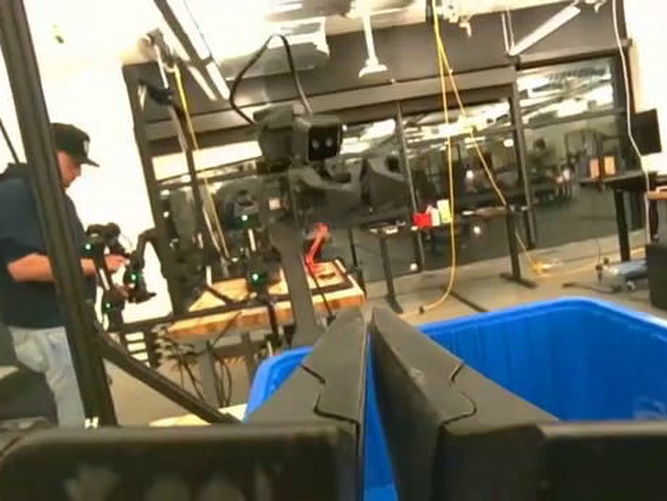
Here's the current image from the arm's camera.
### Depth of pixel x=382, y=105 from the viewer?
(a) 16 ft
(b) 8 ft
a

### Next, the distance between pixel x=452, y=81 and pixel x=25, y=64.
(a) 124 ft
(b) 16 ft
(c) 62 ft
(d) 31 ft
b

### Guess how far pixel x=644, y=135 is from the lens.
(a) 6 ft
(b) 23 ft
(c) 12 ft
c

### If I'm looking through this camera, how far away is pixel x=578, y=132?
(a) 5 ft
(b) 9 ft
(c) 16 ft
c

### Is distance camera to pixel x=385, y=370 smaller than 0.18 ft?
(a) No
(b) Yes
a

